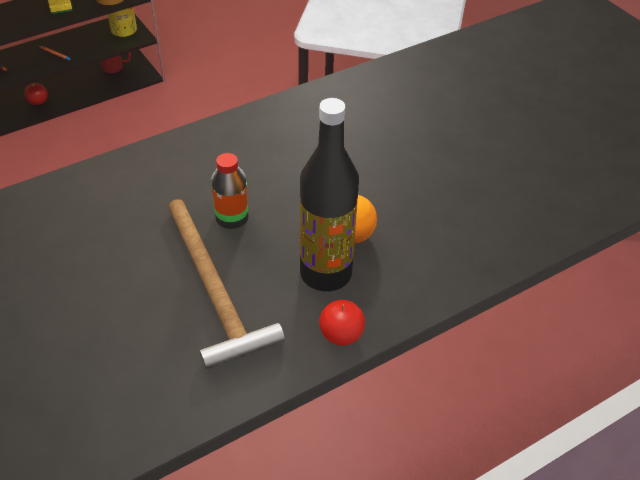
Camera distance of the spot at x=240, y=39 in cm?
296.1 centimeters
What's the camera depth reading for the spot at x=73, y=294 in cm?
112.9 centimeters
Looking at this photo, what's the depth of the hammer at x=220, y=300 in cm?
109.4 centimeters
